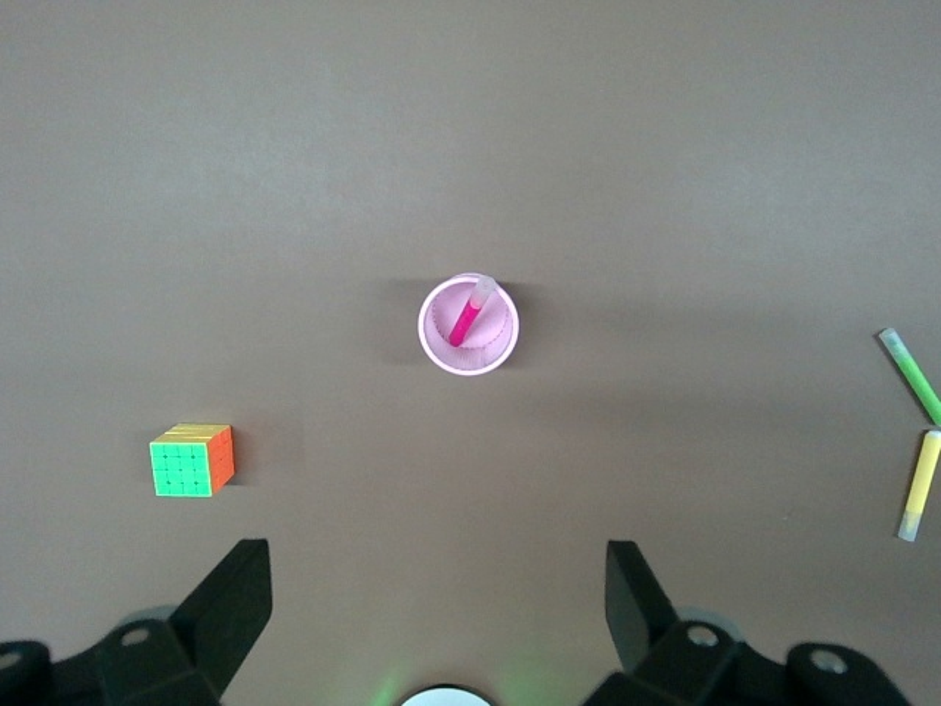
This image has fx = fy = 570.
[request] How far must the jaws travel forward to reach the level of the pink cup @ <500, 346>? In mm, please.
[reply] 397mm.
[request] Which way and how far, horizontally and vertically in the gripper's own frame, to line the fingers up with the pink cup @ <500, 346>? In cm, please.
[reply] 3.5cm to the right, 4.0cm up.
